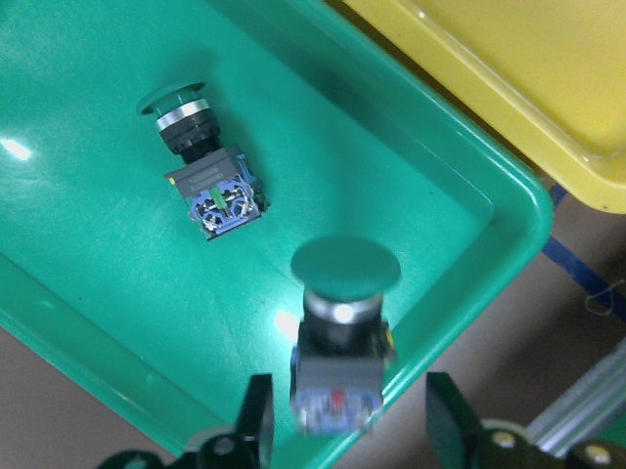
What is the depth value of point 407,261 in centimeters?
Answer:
roughly 25.8 cm
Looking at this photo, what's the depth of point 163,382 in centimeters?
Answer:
roughly 28.8 cm
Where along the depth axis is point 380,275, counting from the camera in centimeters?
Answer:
roughly 19.8 cm
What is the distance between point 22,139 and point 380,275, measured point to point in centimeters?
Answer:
roughly 22.2 cm
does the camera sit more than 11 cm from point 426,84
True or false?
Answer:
true
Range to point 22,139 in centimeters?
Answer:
roughly 26.5 cm
